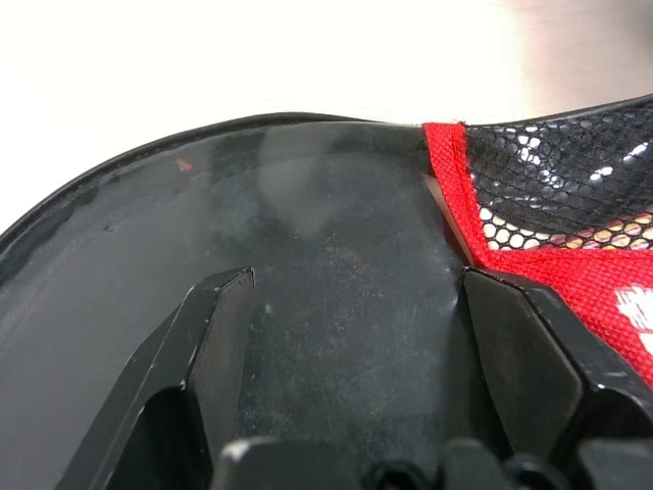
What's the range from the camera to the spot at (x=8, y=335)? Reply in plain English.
It's 107 mm away.
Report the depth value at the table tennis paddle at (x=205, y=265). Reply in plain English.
It's about 116 mm away.
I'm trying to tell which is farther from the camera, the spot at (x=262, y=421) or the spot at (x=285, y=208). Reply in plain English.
The spot at (x=285, y=208) is more distant.
